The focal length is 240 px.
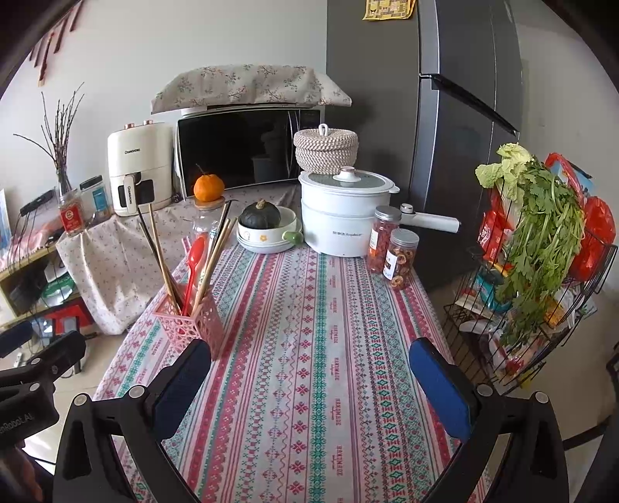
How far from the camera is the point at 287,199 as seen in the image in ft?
2.628

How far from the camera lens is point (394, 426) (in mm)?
246

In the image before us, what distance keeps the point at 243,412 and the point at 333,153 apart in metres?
0.542

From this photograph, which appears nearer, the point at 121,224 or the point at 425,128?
the point at 425,128

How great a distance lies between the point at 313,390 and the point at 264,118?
0.692 m

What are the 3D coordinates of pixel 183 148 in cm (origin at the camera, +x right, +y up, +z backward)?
(-35.3, 34.2, -52.6)

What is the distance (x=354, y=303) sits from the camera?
0.450 metres

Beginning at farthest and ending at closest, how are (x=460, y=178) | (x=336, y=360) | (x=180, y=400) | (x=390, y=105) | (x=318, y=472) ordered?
(x=460, y=178)
(x=390, y=105)
(x=336, y=360)
(x=318, y=472)
(x=180, y=400)

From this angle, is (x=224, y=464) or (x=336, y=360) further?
(x=336, y=360)

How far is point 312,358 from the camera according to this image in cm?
34.8

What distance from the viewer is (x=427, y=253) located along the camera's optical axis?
29.84 inches

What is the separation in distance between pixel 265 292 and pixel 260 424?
26.6 cm

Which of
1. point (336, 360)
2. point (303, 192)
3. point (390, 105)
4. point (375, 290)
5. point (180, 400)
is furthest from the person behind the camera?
point (390, 105)

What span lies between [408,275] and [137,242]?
0.795 metres

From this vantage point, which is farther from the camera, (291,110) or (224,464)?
(291,110)

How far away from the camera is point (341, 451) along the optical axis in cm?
22.4

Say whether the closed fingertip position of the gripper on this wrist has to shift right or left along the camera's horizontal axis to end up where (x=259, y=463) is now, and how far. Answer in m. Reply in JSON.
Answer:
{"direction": "left", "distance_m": 0.062}

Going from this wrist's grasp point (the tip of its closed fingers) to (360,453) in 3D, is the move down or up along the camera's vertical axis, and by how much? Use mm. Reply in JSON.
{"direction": "down", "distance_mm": 180}

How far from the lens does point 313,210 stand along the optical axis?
529 mm

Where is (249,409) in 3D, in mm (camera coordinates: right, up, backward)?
(-82, -182, -272)

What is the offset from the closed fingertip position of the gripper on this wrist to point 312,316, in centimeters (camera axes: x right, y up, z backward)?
(0.2, -4.3, -29.3)

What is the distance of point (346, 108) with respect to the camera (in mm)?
771

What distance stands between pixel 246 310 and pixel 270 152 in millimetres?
499

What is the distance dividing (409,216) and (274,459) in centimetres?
57.4

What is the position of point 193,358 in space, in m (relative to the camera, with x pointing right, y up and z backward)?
(-0.051, -0.037, -0.090)

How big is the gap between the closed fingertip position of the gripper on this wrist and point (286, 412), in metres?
0.207

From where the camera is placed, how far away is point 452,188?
25.25 inches
